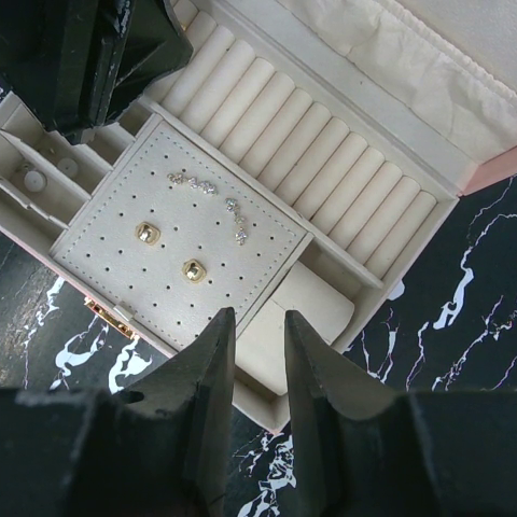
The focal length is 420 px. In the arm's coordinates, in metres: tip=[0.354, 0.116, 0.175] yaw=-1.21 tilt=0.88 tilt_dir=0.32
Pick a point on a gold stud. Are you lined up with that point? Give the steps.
Gold stud: at (148, 234)
Where the gripper would land if it went straight down: (253, 299)
Error right in the picture ≈ -0.057 m
Error up in the picture ≈ 0.036 m
Picture right, in the arm's axes = (cos(yaw), sin(yaw)) = (cos(-1.21), sin(-1.21)) = (0.353, -0.936)
Picture up, in the arm's axes = (-sin(yaw), cos(yaw)) = (0.936, 0.353)
Move = error right · picture right + error up · picture up = -0.057 · (0.353, -0.936) + 0.036 · (0.936, 0.353) = (0.014, 0.066) m
Goal = tip + move = (0.354, 0.116) + (0.014, 0.066) = (0.368, 0.182) m
Distance to move = √(0.014² + 0.066²) = 0.067 m
Lined up (within 0.02 m)? 0.067 ≥ 0.02, so no
